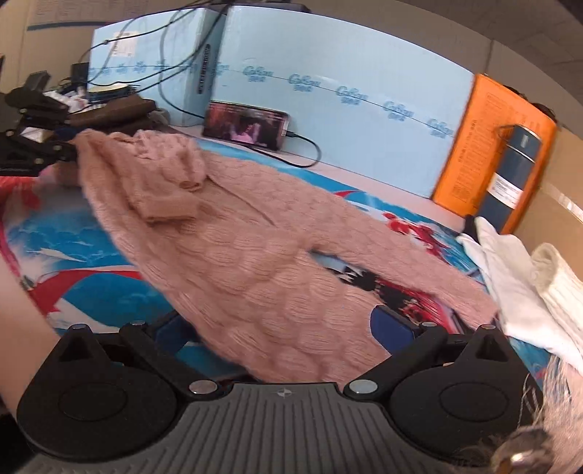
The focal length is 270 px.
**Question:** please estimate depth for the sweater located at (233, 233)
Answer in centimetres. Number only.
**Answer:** 20.9

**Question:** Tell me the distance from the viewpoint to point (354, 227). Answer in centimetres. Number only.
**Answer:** 26.9

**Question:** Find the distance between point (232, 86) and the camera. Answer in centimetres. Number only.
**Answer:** 44.1

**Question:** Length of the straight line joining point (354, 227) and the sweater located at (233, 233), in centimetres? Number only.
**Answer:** 12.7

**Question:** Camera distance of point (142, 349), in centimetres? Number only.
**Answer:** 7.0

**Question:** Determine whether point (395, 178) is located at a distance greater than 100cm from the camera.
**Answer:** no

